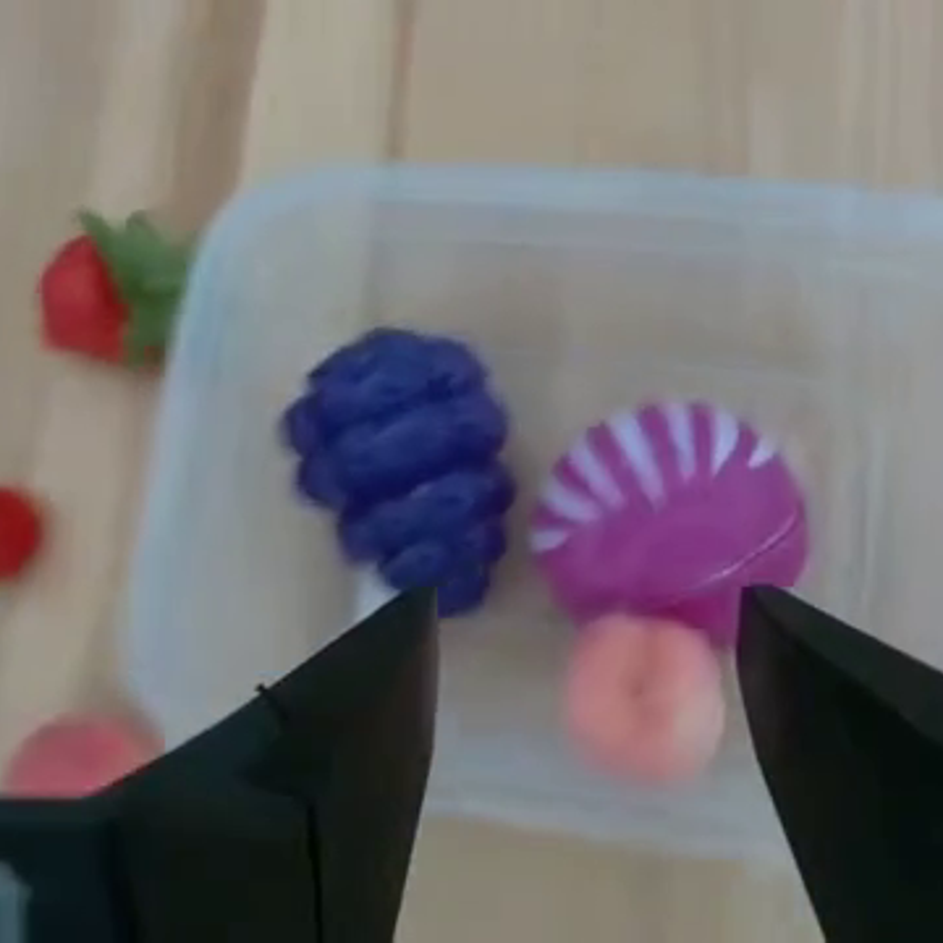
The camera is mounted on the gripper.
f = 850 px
Sliding the camera sideways to centre the pink ball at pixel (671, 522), which way should it move, right or left? Return JSON.
=> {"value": "right"}
If the pink ball-shaped fruit at pixel (643, 690) were knocked straight sideways toward the closer of the photo's left and right edges, which edge would it head for, left or right? Return JSON.
=> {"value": "right"}
Turn the image a quarter turn anticlockwise: which of the pink ball or the pink ball-shaped fruit at pixel (643, 690) is then nearer the right-hand edge? Return JSON.
=> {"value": "the pink ball-shaped fruit"}
